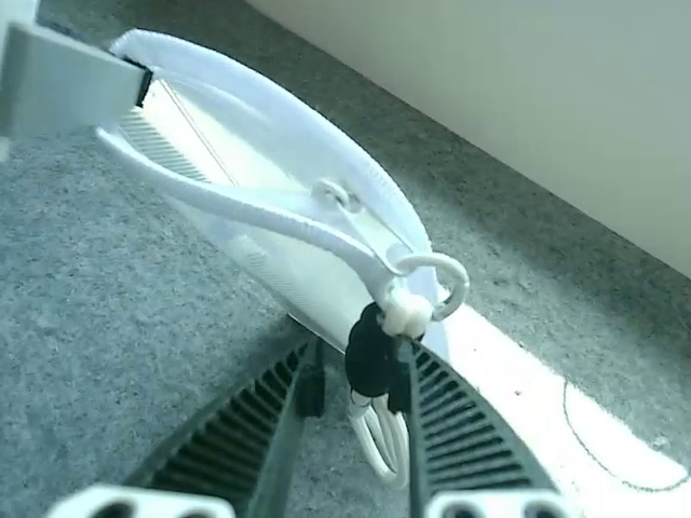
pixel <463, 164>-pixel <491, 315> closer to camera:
pixel <491, 315>
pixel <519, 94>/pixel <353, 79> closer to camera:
pixel <519, 94>
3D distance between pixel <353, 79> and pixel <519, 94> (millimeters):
183
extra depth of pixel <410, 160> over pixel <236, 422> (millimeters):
362
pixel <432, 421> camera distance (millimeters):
95
